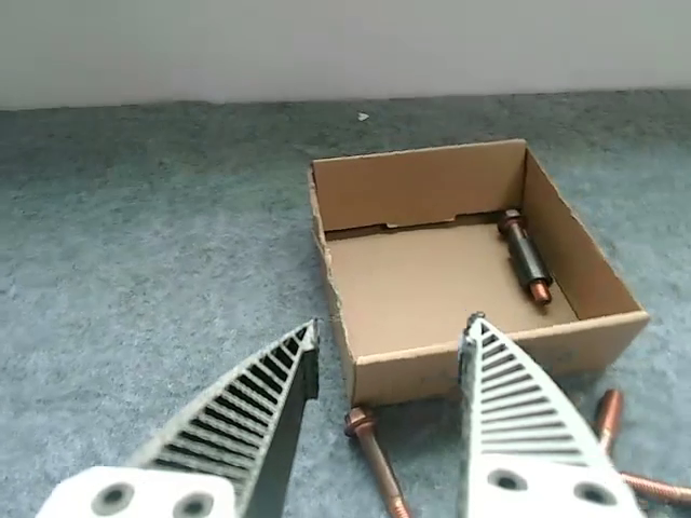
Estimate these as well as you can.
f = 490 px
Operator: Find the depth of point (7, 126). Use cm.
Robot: approximately 43.2 cm
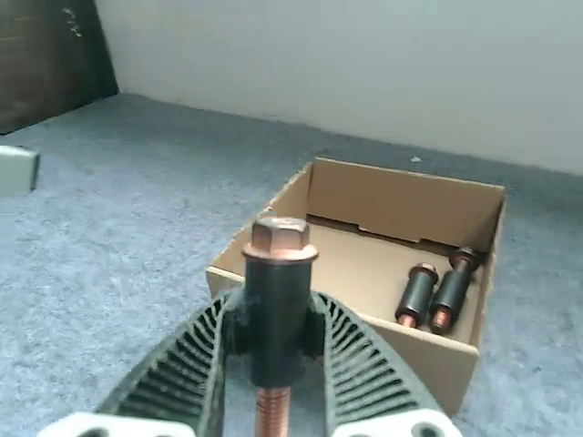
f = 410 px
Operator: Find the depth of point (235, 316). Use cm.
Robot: approximately 11.1 cm
